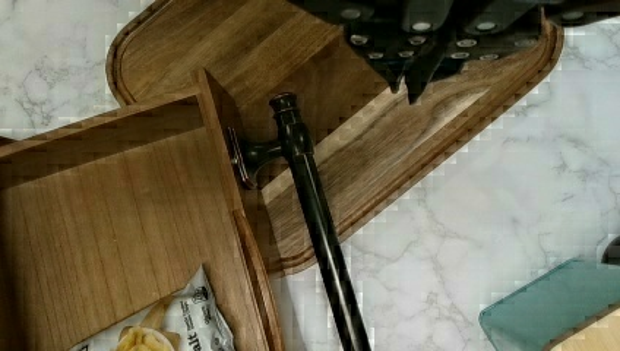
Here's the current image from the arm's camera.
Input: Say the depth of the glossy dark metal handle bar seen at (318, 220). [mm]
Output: around 363 mm
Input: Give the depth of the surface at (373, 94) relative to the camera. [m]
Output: around 0.445 m
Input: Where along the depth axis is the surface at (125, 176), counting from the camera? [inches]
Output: around 17.2 in
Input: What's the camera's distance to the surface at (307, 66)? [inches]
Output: around 17.9 in
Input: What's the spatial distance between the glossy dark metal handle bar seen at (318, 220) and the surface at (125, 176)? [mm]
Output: around 203 mm
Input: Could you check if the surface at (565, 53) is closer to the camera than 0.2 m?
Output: no
